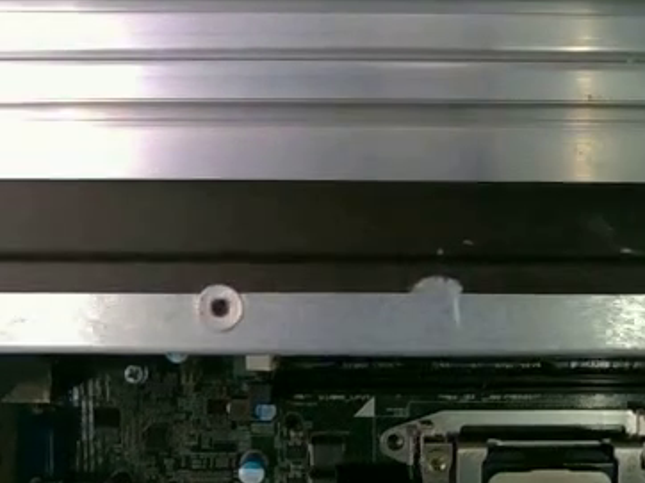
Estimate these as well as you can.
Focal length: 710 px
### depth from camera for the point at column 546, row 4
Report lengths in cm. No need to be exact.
25 cm.

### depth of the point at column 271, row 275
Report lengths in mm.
75 mm.

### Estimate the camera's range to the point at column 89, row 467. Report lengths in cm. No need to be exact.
23 cm.

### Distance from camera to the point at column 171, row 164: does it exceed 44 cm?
No.

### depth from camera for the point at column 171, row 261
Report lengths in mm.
75 mm.

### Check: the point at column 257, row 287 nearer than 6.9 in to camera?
Yes.

